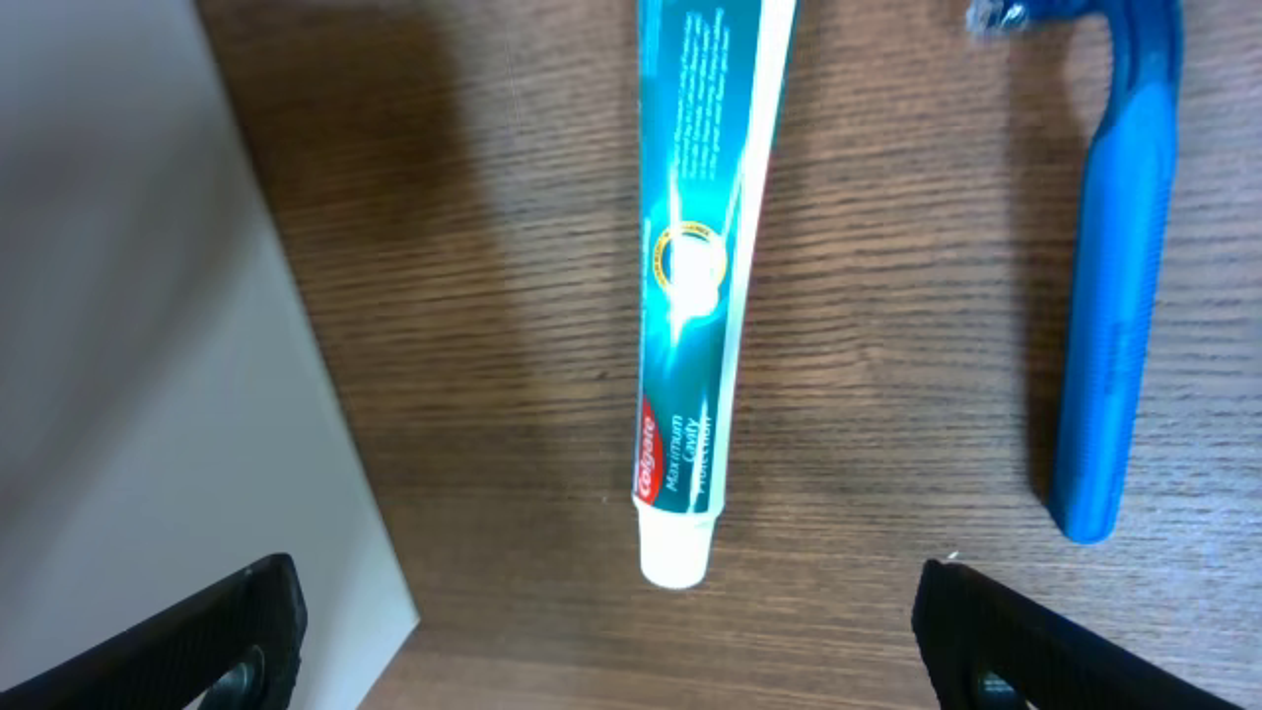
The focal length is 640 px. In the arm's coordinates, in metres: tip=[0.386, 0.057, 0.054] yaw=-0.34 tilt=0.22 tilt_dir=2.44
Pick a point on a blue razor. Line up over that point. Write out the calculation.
Blue razor: pixel (1128, 176)
Where the gripper would land: (666, 451)
Gap right in the image: about 0.073 m
Gap up in the image: about 0.057 m
Image right, in the arm's axes = (cos(yaw), sin(yaw)) = (cos(-0.34), sin(-0.34)) = (0.943, -0.333)
Image up, in the arm's axes = (-sin(yaw), cos(yaw)) = (0.333, 0.943)
Move = gap right * image right + gap up * image up = 0.073 * (0.943, -0.333) + 0.057 * (0.333, 0.943) = (0.088, 0.029) m
Target = tip + move = (0.386, 0.057) + (0.088, 0.029) = (0.474, 0.086) m
Length of the move = sqrt(0.088^2 + 0.029^2) = 0.093 m
Already lined up (within 0.02 m)? 0.093 >= 0.02, so no
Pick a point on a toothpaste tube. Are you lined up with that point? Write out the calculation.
Toothpaste tube: pixel (712, 40)
Where the gripper would land: (666, 451)
Gap right in the image: about 0.005 m
Gap up in the image: about 0.078 m
Image right, in the arm's axes = (cos(yaw), sin(yaw)) = (cos(-0.34), sin(-0.34)) = (0.943, -0.333)
Image up, in the arm's axes = (-sin(yaw), cos(yaw)) = (0.333, 0.943)
Move = gap right * image right + gap up * image up = 0.005 * (0.943, -0.333) + 0.078 * (0.333, 0.943) = (0.031, 0.072) m
Target = tip + move = (0.386, 0.057) + (0.031, 0.072) = (0.417, 0.129) m
Length of the move = sqrt(0.031^2 + 0.072^2) = 0.078 m
Lined up (within 0.02 m)? 0.078 >= 0.02, so no
